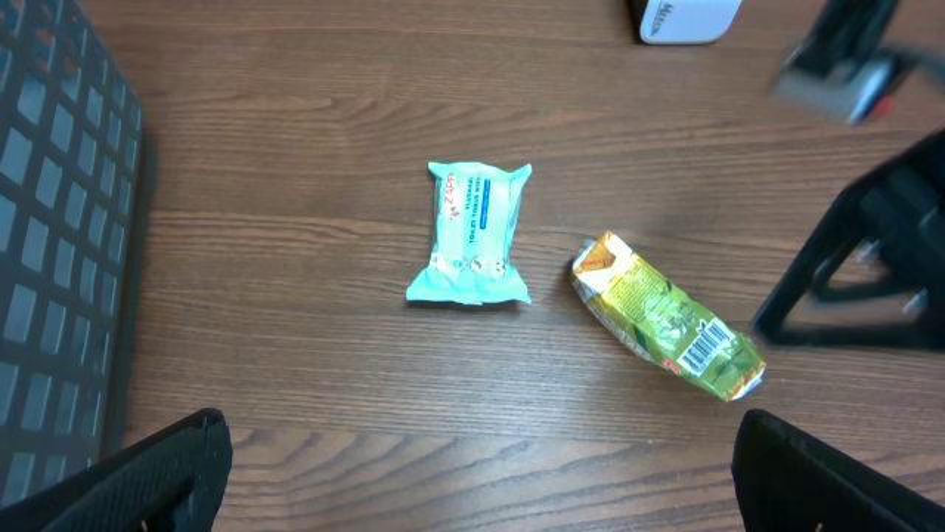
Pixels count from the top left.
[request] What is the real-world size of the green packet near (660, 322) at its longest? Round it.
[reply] 0.14 m.
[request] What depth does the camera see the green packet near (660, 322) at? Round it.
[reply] 0.31 m.
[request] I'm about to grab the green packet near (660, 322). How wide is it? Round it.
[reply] 0.05 m.
